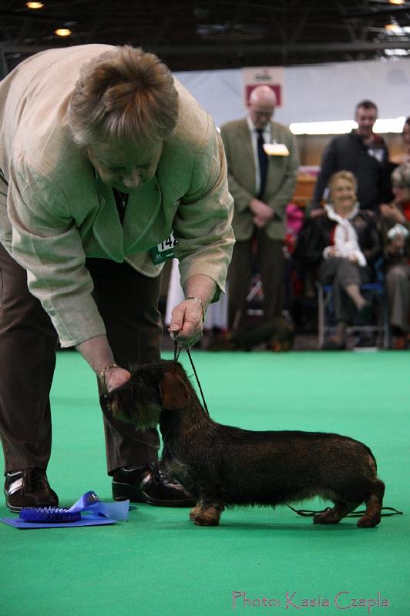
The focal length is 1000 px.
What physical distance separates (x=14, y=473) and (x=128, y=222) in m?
0.82

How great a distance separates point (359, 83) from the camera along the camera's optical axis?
480 inches

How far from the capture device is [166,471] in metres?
2.62

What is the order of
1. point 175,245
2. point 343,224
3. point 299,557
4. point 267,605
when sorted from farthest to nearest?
point 343,224
point 175,245
point 299,557
point 267,605

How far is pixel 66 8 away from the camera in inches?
579

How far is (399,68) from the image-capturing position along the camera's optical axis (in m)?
11.9

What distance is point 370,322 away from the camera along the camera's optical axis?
895 cm

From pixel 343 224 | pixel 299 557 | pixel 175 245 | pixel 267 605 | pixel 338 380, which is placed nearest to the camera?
pixel 267 605

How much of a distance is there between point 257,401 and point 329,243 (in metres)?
3.64

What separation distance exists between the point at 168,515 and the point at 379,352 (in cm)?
567

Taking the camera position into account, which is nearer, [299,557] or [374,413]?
[299,557]

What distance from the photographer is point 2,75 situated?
3537 millimetres

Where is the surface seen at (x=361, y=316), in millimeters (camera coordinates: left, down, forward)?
(-1340, 69, 8594)

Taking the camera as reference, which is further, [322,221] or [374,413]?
[322,221]

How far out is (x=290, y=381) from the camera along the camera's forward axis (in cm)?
609

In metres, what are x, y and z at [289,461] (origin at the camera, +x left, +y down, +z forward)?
(-0.21, 0.39, 2.54)

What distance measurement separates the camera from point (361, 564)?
7.00 ft

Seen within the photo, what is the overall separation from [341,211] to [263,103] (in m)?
1.20

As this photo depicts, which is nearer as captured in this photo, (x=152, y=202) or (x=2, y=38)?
(x=152, y=202)

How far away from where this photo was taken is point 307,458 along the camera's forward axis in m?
2.54

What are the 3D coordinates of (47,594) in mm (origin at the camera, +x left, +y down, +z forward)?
(304, 552, 1931)

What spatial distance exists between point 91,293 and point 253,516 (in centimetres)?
76

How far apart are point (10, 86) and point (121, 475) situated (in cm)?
117
